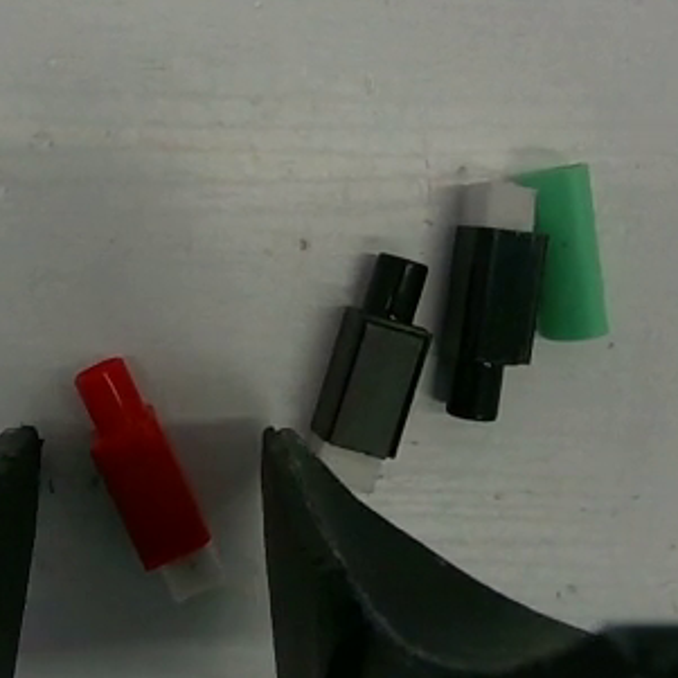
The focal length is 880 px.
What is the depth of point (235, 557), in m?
0.157
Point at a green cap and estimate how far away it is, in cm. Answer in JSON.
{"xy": [571, 300], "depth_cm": 15.1}
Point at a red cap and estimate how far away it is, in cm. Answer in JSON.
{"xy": [149, 492], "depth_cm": 14.2}
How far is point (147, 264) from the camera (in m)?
0.151
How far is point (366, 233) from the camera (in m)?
0.155
